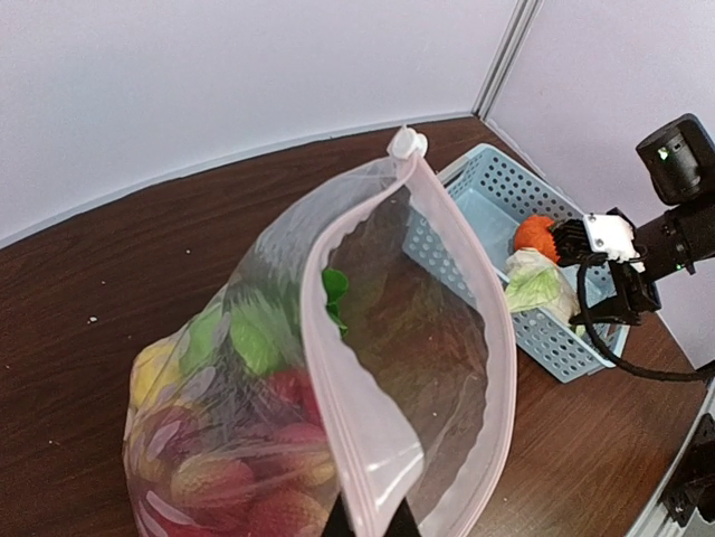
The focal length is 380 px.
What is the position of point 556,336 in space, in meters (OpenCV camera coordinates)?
(0.200, 0.059, 0.360)

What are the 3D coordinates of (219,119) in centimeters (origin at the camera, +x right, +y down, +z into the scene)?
(-20.6, -22.5, 46.6)

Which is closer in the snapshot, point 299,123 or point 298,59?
point 298,59

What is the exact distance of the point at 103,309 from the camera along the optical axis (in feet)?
1.14

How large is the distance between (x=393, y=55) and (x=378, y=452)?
1.995ft

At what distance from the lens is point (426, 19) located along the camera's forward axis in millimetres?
499

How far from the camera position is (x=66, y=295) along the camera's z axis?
0.34 meters

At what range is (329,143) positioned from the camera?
1.857ft

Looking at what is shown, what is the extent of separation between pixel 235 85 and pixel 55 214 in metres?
0.31

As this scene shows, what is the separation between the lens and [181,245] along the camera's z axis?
0.41 metres

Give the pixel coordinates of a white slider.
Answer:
[406,142]

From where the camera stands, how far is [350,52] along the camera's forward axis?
0.49 meters

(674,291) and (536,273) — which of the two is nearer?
(536,273)

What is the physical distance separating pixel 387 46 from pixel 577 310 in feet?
1.54

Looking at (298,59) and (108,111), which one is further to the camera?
(298,59)

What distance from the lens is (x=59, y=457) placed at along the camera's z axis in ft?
0.82

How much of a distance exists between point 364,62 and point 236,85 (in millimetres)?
204

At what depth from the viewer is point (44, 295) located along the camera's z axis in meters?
0.33
